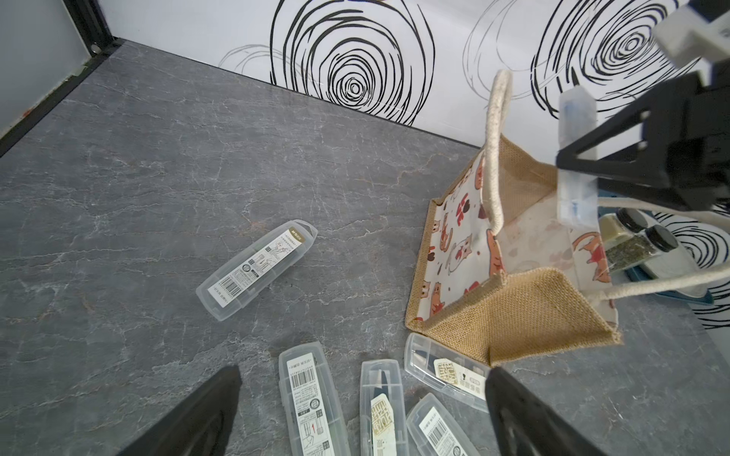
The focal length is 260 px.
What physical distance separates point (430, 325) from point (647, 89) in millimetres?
667

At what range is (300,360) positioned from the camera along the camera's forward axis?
24.2 cm

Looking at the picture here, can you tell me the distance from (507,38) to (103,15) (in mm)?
688

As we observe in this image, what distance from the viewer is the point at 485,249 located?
228 mm

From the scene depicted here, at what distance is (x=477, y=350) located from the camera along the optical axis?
1.030 ft

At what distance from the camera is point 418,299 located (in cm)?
33.3

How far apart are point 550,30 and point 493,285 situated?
49.9 cm

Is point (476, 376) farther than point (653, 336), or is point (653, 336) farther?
point (653, 336)

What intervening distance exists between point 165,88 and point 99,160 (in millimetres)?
152

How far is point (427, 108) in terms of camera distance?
0.556 meters

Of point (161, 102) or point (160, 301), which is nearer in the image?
point (160, 301)

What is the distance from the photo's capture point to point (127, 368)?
21.8 centimetres

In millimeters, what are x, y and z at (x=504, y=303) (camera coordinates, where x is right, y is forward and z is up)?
(152, 276, -73)

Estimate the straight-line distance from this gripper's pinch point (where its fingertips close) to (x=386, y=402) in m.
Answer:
0.187

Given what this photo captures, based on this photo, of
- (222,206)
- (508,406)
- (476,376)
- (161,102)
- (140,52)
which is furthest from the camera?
(140,52)

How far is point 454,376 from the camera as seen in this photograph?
0.282 meters

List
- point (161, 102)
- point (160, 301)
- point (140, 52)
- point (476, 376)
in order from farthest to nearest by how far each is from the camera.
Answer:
point (140, 52) > point (161, 102) > point (476, 376) > point (160, 301)

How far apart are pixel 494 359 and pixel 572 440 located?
0.950 ft

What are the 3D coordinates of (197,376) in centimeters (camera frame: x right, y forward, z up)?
(-14.8, 22.9, -12.3)

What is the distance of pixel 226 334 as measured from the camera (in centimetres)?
25.3

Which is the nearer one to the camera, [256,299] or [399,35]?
[256,299]

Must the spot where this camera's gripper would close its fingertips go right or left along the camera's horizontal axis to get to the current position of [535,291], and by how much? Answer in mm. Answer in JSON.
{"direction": "right", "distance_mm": 166}

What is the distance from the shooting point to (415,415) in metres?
0.252

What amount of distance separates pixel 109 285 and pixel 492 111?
0.363m

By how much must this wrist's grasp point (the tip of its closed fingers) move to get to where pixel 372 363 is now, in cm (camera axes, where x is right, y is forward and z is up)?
(1.0, 17.2, -8.0)

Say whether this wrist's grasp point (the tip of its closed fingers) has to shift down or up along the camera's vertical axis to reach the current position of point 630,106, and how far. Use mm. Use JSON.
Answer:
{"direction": "up", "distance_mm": 137}

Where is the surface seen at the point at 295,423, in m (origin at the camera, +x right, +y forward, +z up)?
(-0.058, 0.220, -0.156)
